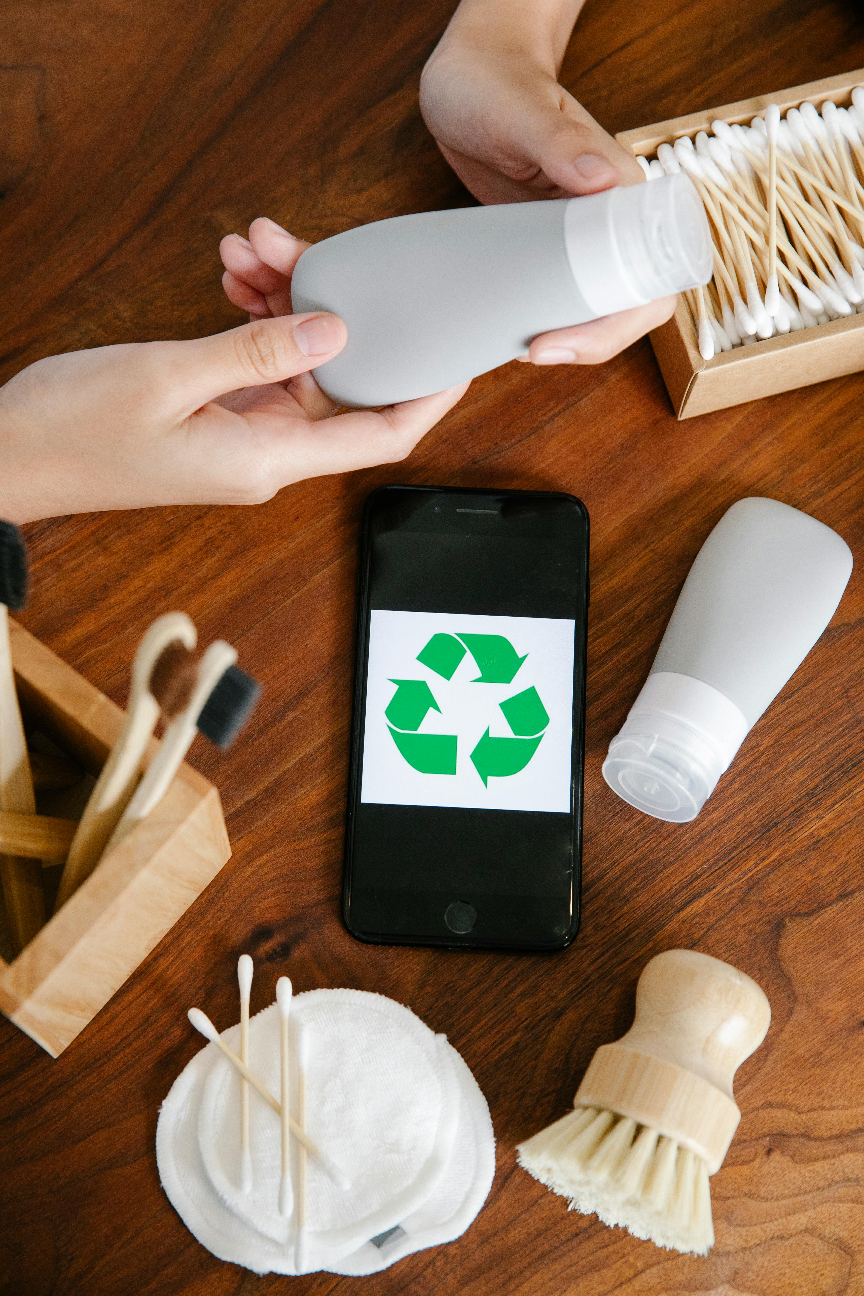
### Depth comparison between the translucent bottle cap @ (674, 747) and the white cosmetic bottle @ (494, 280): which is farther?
translucent bottle cap

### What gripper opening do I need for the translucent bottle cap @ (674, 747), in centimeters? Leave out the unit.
3.2

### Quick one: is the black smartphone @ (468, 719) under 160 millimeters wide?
Yes.

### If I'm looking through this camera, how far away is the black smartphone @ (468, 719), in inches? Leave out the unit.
14.3

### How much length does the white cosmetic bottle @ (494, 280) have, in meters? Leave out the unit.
0.102

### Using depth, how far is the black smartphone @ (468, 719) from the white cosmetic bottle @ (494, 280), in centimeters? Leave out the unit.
14.4

